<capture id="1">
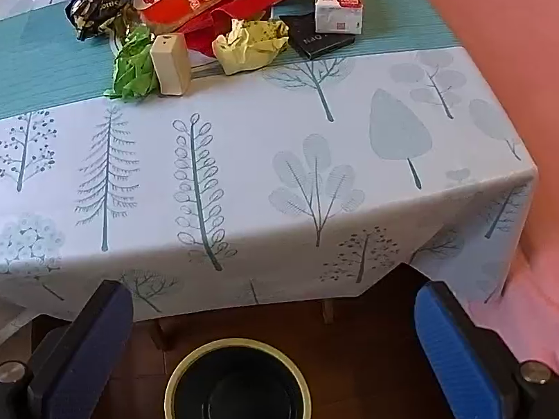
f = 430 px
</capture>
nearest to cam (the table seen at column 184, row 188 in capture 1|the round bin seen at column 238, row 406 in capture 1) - the table
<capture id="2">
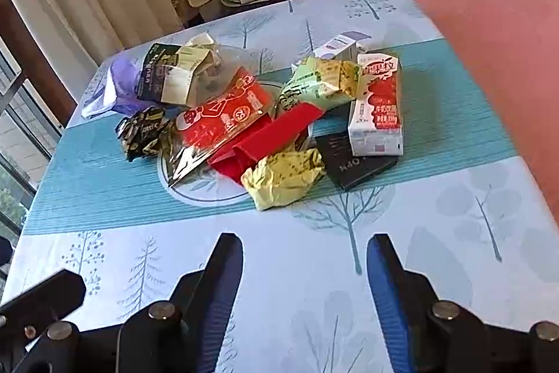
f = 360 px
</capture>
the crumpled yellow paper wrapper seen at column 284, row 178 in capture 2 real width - 5.3 cm
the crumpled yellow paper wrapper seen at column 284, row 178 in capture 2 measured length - 8.4 cm
